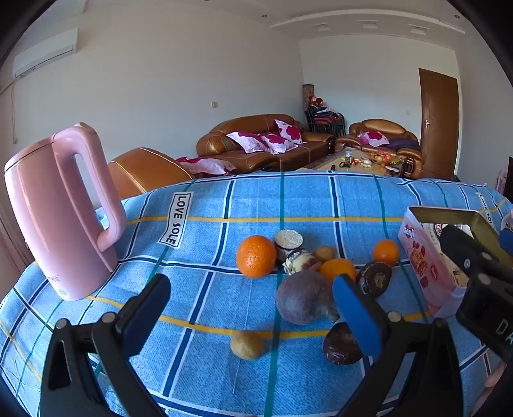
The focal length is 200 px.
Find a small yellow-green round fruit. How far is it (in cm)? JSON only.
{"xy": [246, 345], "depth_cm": 12.4}
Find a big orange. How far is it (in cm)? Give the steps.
Location: (255, 259)
Endpoints: (256, 235), (256, 277)
Apparent size = 277 - 235 = 42 px
Physical size: about 4.4 cm
Depth = focal length * physical size / apparent size = 200 * 4.4 / 42 = 21.0 cm
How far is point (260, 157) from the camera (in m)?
1.932
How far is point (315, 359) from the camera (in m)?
0.121
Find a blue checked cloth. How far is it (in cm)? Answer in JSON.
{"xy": [186, 364], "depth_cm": 12.5}
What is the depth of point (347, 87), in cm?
299.2
